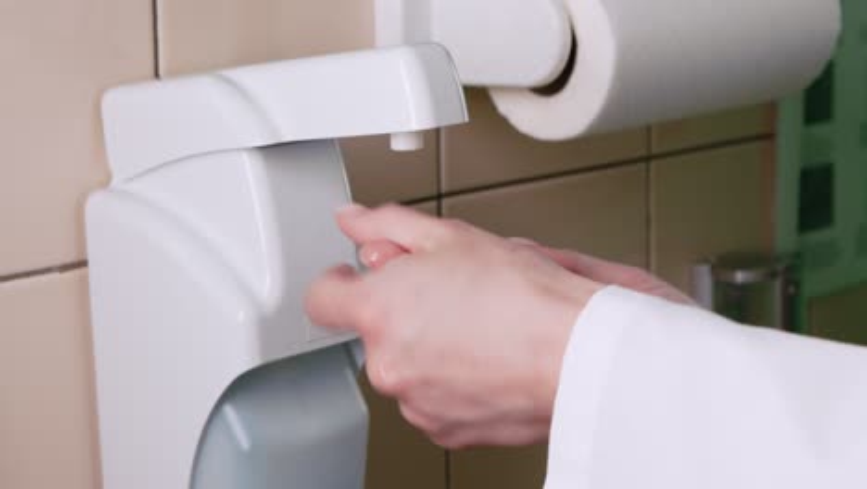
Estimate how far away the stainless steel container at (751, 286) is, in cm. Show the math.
Edge pixels: (691, 290), (797, 290)
True size ≈ 7.1 cm
Size in pixels = 797 - 691 = 106 px
Focal length ≈ 2140 px
Distance from the camera = focal length · true size / size in pixels = 2140 · 7.1 / 106 = 143.3 cm
